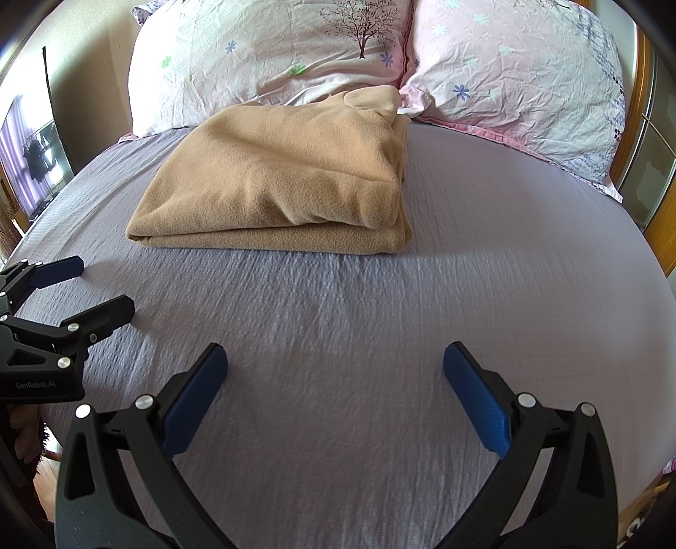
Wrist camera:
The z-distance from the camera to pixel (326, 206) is 115 mm.
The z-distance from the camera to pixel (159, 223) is 134 mm.
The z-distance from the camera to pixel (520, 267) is 137 mm.
